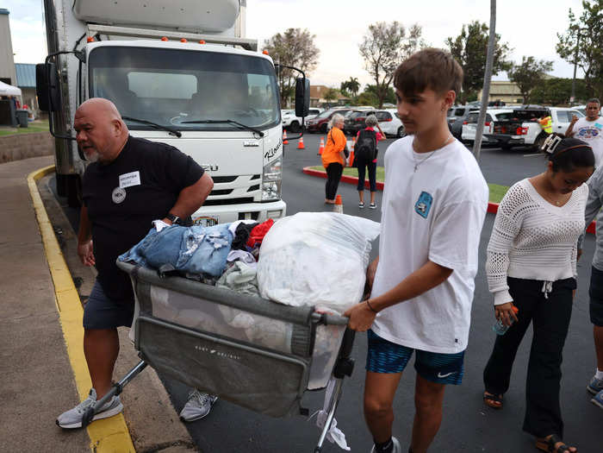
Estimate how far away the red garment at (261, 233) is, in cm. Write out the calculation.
Opposite edges: (269, 218), (251, 247)
Physical size parallel to the image plane ≈ 15.2 cm
Apparent size = sqrt((269 - 251)^2 + (247 - 218)^2) = 34 px
Focal length ≈ 480 px
Depth = focal length * physical size / apparent size = 480 * 15.2 / 34 = 214.6 cm
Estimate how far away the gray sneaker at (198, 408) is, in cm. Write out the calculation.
Opposite edges: (203, 392), (188, 422)
Physical size parallel to the image plane ≈ 20.0 cm
Apparent size = sqrt((203 - 188)^2 + (422 - 392)^2) = 34 px
Depth = focal length * physical size / apparent size = 480 * 20.0 / 34 = 282.4 cm
